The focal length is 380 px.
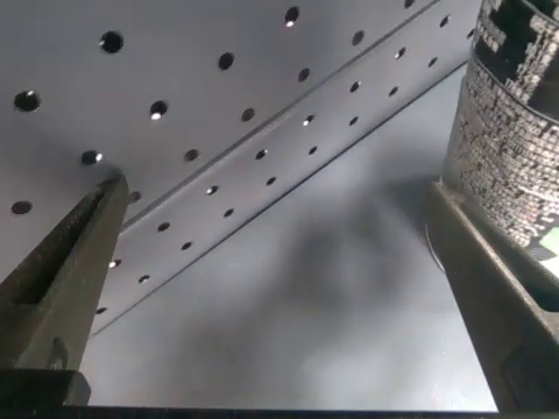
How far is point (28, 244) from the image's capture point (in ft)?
0.363

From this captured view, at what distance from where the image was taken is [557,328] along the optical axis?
0.077 metres

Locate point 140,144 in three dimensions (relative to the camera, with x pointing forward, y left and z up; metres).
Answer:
(0.110, 0.041, 0.019)

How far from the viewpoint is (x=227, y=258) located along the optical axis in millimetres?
181

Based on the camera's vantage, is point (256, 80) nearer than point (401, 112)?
Yes

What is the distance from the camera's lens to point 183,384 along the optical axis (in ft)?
0.521

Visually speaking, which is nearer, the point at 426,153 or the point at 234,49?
the point at 234,49

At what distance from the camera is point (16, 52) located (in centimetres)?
7.3

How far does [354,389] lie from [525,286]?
8.5 cm

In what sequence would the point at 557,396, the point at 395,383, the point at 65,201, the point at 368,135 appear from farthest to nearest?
the point at 368,135, the point at 395,383, the point at 65,201, the point at 557,396

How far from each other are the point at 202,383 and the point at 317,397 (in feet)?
0.157

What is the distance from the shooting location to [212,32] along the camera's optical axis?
0.326ft

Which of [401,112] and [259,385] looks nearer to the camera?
[259,385]

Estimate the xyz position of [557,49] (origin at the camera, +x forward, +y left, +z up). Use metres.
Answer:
(0.081, -0.055, 0.032)

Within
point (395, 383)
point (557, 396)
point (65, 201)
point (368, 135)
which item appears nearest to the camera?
point (557, 396)

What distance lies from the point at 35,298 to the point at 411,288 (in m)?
0.140

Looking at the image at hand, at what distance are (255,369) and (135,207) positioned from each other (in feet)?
0.273

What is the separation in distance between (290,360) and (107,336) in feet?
0.278

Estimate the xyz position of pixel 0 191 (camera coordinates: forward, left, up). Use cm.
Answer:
(9.2, 7.1, 0.5)

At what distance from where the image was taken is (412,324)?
16.0 centimetres

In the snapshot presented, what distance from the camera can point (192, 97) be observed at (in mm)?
110

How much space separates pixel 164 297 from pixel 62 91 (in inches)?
4.53

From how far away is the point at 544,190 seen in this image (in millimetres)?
106
